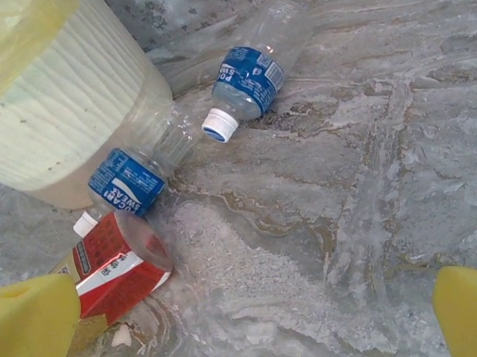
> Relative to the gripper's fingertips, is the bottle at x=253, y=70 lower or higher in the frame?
higher
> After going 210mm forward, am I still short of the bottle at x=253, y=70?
yes
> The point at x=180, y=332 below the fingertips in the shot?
yes
